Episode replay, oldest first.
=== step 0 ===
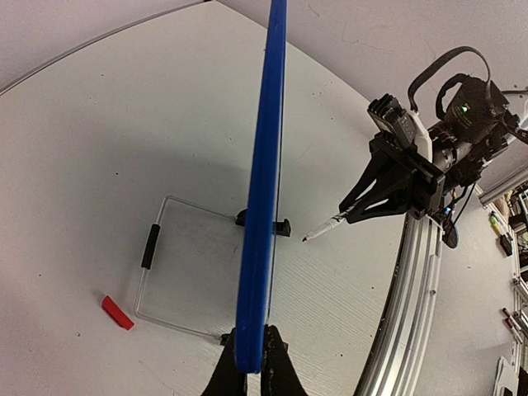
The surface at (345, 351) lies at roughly 330 mm from the camera.
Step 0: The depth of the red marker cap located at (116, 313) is 252 mm.
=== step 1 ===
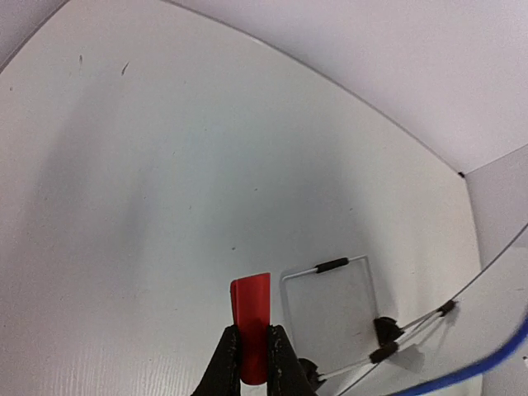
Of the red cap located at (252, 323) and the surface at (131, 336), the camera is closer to the red cap located at (252, 323).
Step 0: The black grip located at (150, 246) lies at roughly 303 mm from the camera.
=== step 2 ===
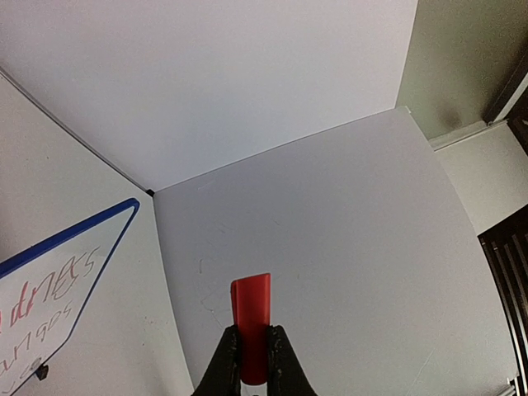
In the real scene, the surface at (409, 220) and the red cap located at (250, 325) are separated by 830 mm, point to point.
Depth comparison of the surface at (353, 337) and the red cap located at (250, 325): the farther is the surface at (353, 337).
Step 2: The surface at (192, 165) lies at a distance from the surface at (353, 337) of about 720 mm.
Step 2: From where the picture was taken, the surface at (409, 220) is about 770 mm away.
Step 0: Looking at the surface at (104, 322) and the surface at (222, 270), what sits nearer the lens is the surface at (104, 322).
